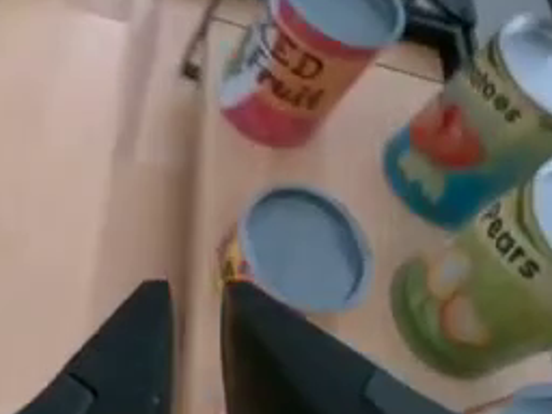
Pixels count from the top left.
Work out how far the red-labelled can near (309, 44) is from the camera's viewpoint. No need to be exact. It's 0.33 m away.
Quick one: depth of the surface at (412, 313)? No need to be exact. I'd say 0.36 m.
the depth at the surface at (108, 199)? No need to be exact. The surface at (108, 199) sits about 0.38 m away.
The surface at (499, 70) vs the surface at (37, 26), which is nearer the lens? The surface at (499, 70) is nearer the lens.
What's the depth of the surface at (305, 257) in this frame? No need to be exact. Maybe 0.33 m.
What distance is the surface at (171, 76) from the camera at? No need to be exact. The surface at (171, 76) sits about 0.44 m away.
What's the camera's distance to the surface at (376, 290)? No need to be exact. Somewhere near 0.37 m.
